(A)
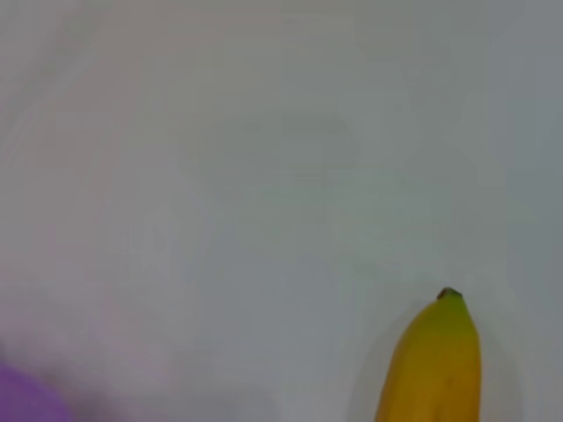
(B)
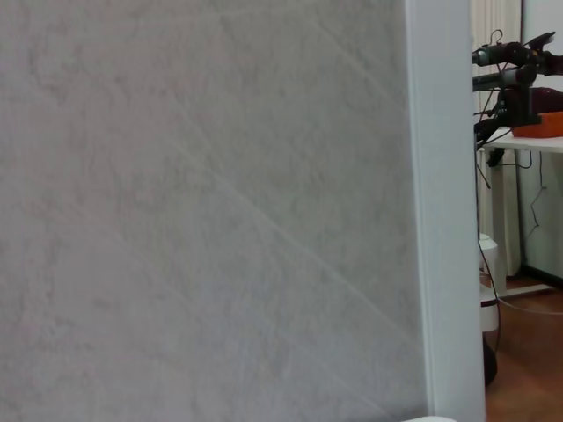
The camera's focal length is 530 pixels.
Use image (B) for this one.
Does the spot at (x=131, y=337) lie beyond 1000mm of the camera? No
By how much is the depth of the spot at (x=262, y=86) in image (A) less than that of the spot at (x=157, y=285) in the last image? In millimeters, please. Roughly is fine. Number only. 143
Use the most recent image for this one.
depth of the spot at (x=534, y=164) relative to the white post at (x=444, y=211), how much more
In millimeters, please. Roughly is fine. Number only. 2137
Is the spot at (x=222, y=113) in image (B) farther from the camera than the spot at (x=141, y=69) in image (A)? Yes
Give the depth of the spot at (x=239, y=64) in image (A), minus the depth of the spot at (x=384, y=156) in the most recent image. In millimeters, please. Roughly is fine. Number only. -154
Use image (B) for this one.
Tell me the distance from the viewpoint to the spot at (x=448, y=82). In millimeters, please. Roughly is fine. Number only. 483
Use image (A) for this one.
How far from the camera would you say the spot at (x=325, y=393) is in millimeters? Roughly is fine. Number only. 226
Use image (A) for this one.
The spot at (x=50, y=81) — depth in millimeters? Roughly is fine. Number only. 357
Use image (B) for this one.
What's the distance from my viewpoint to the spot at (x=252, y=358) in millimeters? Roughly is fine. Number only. 502
